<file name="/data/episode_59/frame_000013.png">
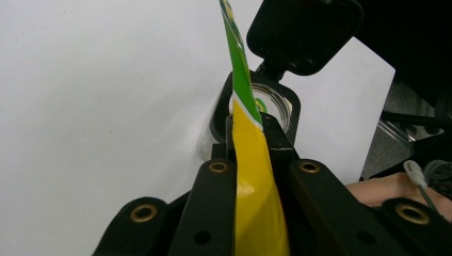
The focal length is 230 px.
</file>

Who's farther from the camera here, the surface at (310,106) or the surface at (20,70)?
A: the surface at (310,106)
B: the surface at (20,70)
A

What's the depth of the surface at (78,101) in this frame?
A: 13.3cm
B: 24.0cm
B

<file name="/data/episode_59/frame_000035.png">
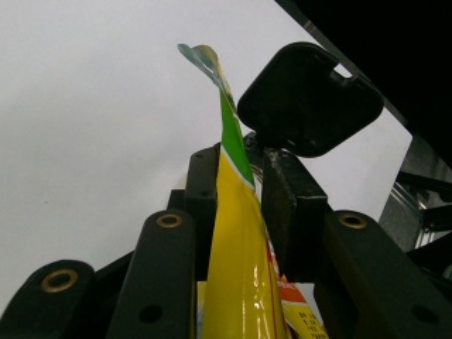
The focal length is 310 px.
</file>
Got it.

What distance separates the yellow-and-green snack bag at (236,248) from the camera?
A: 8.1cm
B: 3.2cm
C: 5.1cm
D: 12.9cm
A

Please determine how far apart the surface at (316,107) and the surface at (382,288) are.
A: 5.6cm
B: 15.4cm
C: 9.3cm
B

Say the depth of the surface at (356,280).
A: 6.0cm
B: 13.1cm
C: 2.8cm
A

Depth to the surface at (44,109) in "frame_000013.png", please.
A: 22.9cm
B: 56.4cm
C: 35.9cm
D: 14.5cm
A

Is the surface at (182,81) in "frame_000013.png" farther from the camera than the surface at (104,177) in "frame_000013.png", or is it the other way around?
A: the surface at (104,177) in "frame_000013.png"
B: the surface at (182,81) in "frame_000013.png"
B

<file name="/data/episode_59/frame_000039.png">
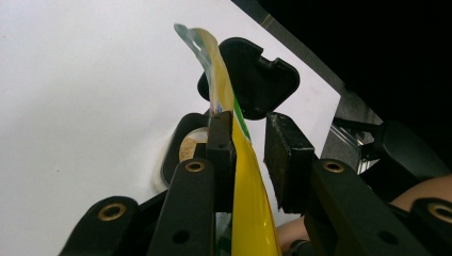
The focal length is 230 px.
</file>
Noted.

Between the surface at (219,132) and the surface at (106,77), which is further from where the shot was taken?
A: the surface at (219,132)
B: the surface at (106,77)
B

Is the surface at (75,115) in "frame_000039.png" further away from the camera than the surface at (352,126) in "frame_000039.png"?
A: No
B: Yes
A

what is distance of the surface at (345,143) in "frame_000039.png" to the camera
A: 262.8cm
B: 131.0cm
B

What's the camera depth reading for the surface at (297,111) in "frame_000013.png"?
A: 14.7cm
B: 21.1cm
B

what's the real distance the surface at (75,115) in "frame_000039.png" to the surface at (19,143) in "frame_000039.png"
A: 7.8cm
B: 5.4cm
B

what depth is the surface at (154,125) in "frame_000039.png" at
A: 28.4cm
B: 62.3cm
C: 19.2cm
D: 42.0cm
A

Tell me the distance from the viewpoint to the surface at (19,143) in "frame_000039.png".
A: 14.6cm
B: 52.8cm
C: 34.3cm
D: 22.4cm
D

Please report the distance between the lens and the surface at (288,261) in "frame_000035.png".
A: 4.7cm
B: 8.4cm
B

